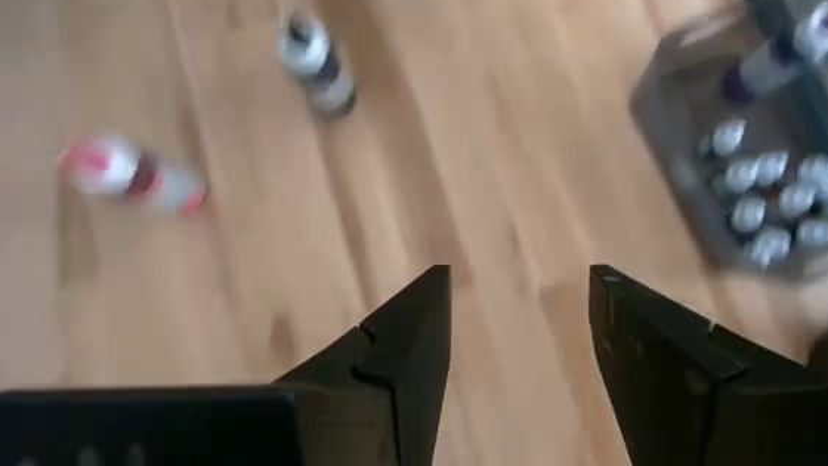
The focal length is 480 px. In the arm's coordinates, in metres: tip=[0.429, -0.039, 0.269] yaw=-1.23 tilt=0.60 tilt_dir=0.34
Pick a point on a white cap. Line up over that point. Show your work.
White cap: at (98, 161)
Going straight down, the gripper lands at: (491, 307)
Error right in the image ≈ -0.236 m
Error up in the image ≈ 0.079 m
Image right, in the arm's axes = (cos(yaw), sin(yaw)) = (cos(-1.23), sin(-1.23)) = (0.334, -0.942)
Image up, in the arm's axes = (-sin(yaw), cos(yaw)) = (0.942, 0.334)
Move = error right · image right + error up · image up = -0.236 · (0.334, -0.942) + 0.079 · (0.942, 0.334) = (-0.004, 0.249) m
New position = tip + move = (0.429, -0.039) + (-0.004, 0.249) = (0.425, 0.210) m
Distance to move = √((-0.004)² + 0.249²) = 0.249 m
Lined up before the move (within 0.02 m)? 0.249 ≥ 0.02, so no
